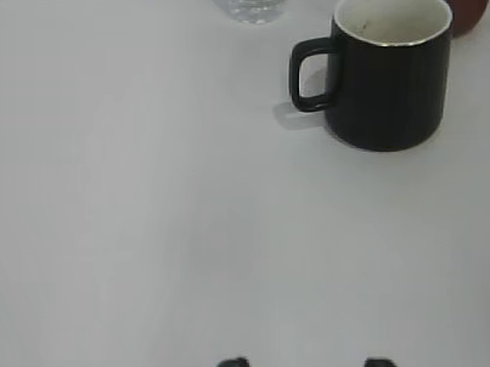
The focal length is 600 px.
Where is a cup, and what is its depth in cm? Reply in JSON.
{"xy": [388, 46], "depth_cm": 38.5}
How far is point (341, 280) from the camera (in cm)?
36.3
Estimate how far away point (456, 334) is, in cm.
33.5
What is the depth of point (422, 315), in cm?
34.4
